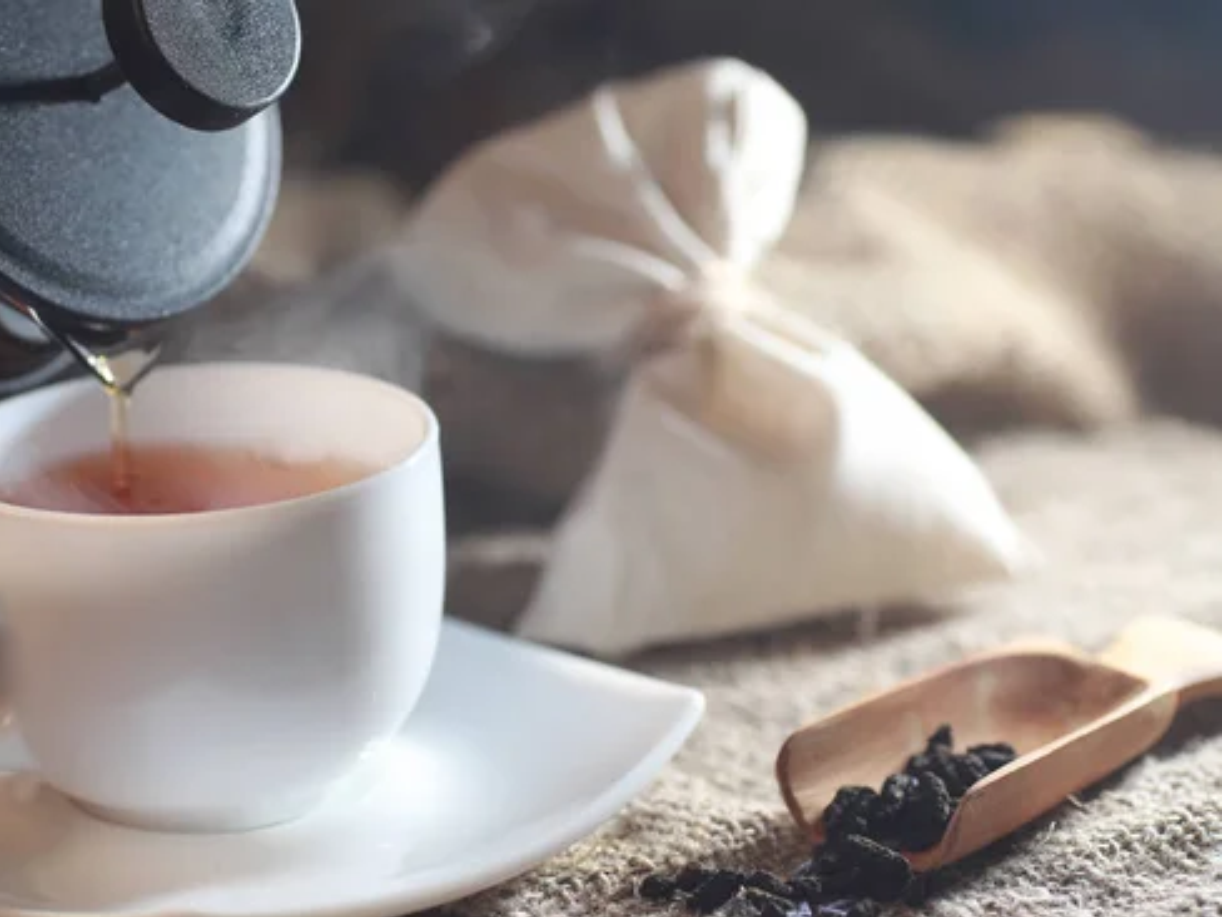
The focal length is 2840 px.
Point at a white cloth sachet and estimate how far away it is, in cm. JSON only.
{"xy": [709, 372], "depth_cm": 60.2}
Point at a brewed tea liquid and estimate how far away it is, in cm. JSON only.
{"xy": [171, 482], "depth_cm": 52.5}
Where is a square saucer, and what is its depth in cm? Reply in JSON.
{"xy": [296, 878], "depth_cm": 47.2}
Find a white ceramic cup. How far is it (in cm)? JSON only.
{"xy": [179, 605], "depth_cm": 46.1}
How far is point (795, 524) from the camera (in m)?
0.591
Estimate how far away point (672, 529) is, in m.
0.594
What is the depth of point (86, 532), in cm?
45.9
